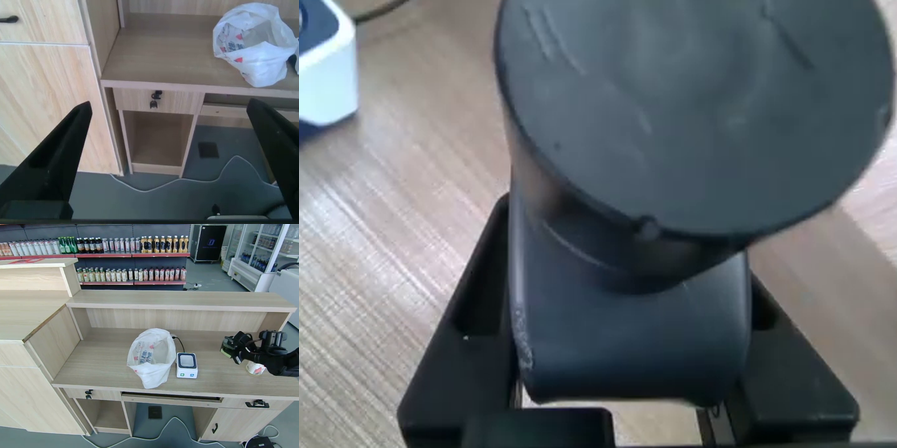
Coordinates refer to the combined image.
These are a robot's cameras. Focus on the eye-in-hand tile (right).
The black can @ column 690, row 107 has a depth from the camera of 4 centimetres.
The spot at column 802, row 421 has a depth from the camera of 7 centimetres.
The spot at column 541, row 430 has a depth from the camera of 6 centimetres.
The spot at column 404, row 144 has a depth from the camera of 24 centimetres.
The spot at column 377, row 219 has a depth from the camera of 22 centimetres.
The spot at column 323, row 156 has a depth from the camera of 22 centimetres.
